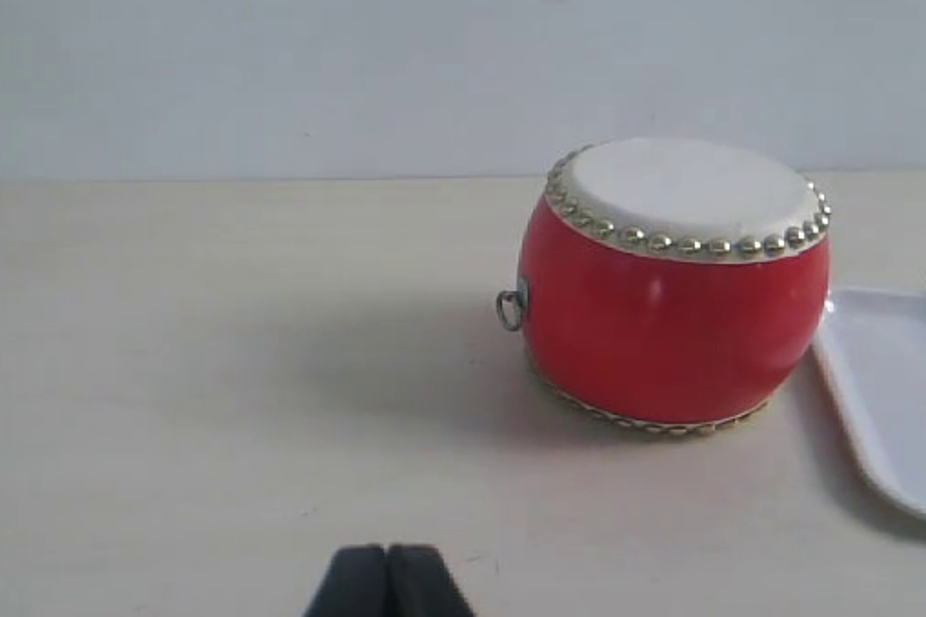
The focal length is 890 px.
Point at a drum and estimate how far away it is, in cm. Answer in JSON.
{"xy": [664, 304], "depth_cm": 37.4}
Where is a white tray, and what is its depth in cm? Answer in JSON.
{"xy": [886, 348], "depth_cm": 47.3}
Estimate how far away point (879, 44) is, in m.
0.62
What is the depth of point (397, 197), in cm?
63.2
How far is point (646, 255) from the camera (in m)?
0.37
